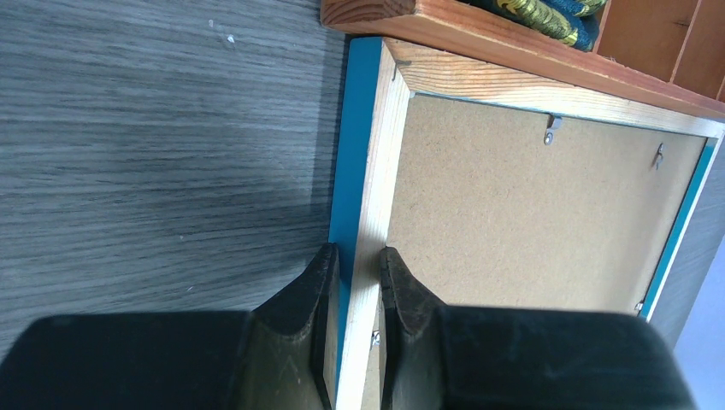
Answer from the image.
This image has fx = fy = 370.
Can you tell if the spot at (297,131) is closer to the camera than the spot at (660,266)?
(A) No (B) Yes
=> B
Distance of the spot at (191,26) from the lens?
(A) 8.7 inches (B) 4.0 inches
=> B
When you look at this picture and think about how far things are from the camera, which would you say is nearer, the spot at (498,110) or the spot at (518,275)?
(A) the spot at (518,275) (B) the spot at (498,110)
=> B
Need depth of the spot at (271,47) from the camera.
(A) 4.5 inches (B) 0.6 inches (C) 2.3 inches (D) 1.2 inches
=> A
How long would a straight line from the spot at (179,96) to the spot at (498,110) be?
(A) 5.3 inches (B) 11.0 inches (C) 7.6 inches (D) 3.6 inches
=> A
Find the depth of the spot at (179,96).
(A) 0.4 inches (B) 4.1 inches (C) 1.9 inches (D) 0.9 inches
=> B
